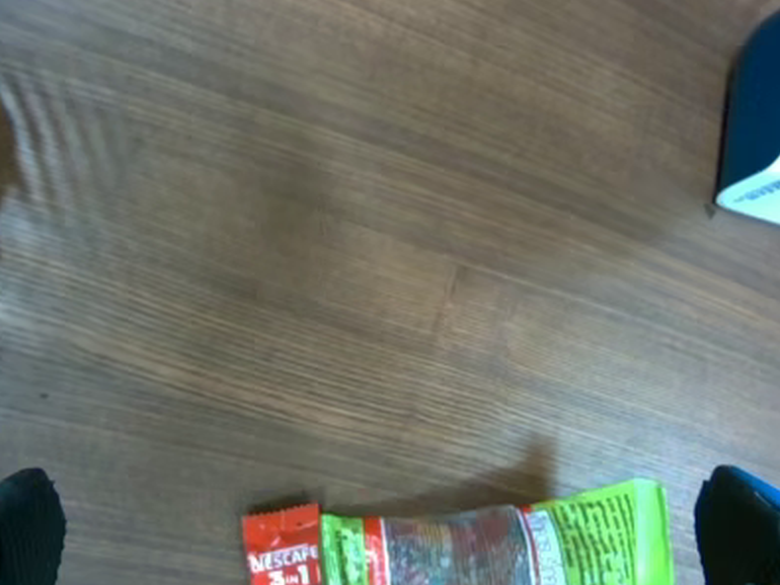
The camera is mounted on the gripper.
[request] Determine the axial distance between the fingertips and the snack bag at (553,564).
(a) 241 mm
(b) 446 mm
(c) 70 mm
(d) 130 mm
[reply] (d)
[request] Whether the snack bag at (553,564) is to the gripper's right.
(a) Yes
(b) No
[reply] (a)
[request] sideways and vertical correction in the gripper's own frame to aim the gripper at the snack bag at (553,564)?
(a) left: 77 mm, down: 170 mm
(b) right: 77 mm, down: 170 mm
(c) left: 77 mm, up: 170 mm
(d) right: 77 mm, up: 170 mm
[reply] (b)
